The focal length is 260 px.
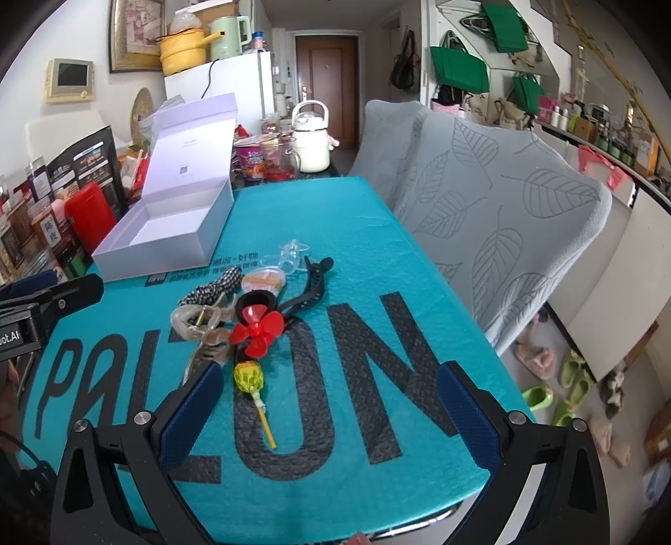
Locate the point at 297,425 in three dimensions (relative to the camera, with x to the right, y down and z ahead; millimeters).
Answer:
(-26, 112, 184)

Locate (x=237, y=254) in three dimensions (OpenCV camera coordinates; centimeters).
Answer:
(-13.5, -4.6, 35.9)

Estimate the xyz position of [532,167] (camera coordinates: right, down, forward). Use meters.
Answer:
(0.330, -0.194, 0.291)

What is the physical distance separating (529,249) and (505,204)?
92 millimetres

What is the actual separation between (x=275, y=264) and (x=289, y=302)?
8.7 centimetres

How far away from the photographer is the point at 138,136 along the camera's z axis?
56.1 cm

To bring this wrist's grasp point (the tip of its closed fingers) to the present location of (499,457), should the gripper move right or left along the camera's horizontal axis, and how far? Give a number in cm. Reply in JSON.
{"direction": "right", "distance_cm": 4.8}

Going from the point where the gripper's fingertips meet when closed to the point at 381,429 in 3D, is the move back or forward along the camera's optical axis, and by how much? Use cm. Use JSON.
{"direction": "forward", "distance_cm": 4.7}

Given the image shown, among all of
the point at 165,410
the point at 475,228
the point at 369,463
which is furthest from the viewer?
the point at 475,228

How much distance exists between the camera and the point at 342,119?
338.0 centimetres

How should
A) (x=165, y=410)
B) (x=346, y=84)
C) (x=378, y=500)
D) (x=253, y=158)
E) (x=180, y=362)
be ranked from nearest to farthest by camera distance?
(x=165, y=410) < (x=378, y=500) < (x=180, y=362) < (x=253, y=158) < (x=346, y=84)

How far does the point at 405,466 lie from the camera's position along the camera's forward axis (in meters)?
0.151

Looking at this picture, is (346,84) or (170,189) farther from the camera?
(346,84)

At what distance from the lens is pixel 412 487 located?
0.452 feet

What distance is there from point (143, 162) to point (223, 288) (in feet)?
1.680

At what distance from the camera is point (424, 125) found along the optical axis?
0.466 m

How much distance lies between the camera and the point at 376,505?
13.1 cm

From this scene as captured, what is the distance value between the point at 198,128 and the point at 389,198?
0.578 metres

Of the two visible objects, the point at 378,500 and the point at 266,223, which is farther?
the point at 266,223

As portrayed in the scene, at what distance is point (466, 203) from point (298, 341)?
15.06 inches

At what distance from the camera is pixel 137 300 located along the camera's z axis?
293mm

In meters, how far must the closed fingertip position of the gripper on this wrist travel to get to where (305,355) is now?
0.113

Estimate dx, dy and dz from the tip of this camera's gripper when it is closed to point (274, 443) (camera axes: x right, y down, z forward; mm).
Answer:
(-44, 86, 42)

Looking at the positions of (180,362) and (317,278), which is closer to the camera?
(180,362)

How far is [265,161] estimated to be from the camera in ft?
1.751

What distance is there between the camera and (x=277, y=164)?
531 mm

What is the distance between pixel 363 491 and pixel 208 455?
0.124 metres
